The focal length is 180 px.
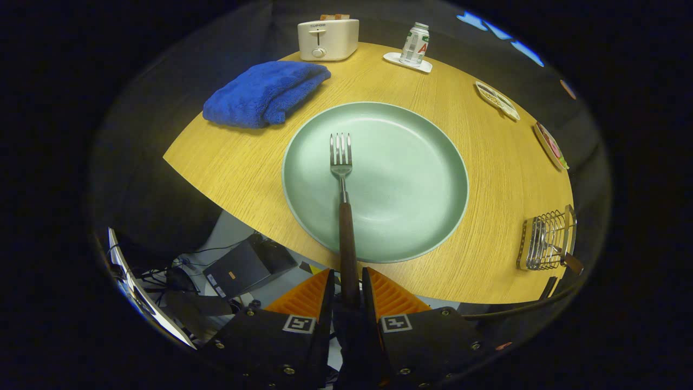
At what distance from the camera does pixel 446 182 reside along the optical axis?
0.572 feet

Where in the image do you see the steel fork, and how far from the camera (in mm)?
[344, 216], 139 mm

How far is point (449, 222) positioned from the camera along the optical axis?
153mm

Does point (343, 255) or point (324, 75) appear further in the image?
point (324, 75)

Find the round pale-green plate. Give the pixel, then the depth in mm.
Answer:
(427,184), 176 mm

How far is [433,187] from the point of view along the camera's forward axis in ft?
0.57

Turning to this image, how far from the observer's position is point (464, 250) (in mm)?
163

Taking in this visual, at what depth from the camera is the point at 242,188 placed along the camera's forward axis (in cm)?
17.0

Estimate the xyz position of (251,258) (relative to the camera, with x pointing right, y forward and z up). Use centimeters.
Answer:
(-29.1, 44.3, -18.9)

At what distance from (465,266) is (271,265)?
499 millimetres

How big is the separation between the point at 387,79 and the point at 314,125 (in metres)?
0.22

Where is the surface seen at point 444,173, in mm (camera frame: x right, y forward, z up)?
(107, 177, 37)

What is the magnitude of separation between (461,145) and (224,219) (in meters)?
0.81

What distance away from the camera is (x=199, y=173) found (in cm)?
17.3

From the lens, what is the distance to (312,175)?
0.559 ft

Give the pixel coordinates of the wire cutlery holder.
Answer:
(547, 241)

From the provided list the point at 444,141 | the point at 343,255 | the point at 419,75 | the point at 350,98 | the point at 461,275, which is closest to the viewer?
the point at 343,255

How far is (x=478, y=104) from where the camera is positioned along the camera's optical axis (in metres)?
0.26

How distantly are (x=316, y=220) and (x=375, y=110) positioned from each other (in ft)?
0.52

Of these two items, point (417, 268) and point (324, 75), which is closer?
point (417, 268)
